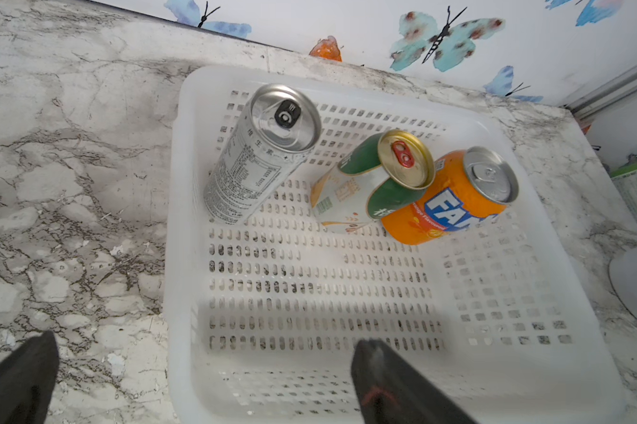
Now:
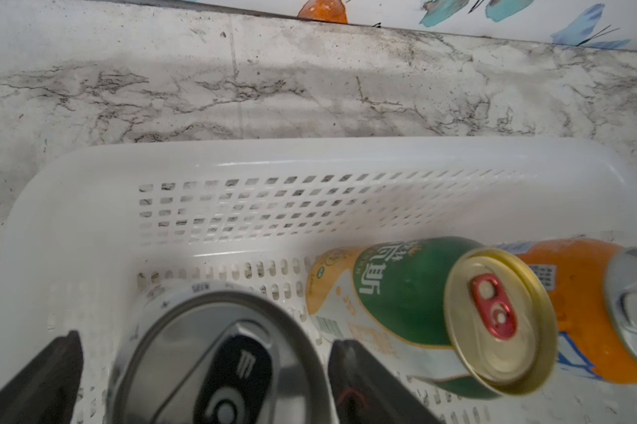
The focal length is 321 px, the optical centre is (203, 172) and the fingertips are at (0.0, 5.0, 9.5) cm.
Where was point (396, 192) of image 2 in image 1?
[364, 129]
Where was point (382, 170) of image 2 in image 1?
[352, 106]
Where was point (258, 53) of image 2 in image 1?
[284, 69]
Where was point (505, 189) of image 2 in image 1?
[428, 138]
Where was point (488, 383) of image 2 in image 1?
[401, 183]
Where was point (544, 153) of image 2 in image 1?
[443, 113]
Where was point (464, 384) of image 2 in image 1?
[389, 183]
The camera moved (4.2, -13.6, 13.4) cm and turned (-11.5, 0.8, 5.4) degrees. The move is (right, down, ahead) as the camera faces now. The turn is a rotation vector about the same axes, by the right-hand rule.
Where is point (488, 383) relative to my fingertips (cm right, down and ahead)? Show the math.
Match in image 1: (401, 183)
Lens distortion: small
Without the rotation = (401, 183) rotated by (11.5, -0.8, -5.4) degrees = (396, 99)
Disparity in y = 99 - 383 = -284 px
Pixels from centre = 99 - 172 = -73 px
Depth = (focal length * move down - pixels from centre * move ahead) / disparity = (321 * (-13.6) - (-73) * 13.4) / (-284) = (-4365.6 - (-978.2)) / (-284) = -3387.4 / (-284) = 11.9 cm
Right of the camera ~ 10.6 cm
Down from the camera ~ 7.4 cm
Offset = (right, down, depth) - fingertips = (10.6, 7.4, 11.9) - (0.0, 5.0, 9.5) = (10.6, 2.4, 2.4) cm
Between the fingers? no
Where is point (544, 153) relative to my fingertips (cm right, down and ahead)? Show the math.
Match in image 1: (443, 113)
Lens distortion: small
Without the rotation = (443, 113) rotated by (11.5, -0.8, -5.4) degrees = (442, 20)
Disparity in y = 20 - 153 = -133 px
Pixels from centre = 20 - 172 = -152 px
Depth = (focal length * move down - pixels from centre * move ahead) / disparity = (321 * (-13.6) - (-152) * 13.4) / (-133) = (-4365.6 - (-2036.8)) / (-133) = -2328.8 / (-133) = 17.5 cm
Right of the camera = (x - centre x) * depth / focal length = (544 - 203) * 17.5 / 321 = 18.6 cm
Down from the camera = (y - centre y) * depth / focal length = (153 - 172) * 17.5 / 321 = -1.0 cm
Offset = (right, down, depth) - fingertips = (18.6, -1.0, 17.5) - (0.0, 5.0, 9.5) = (18.6, -6.0, 8.0) cm
Between the fingers? no
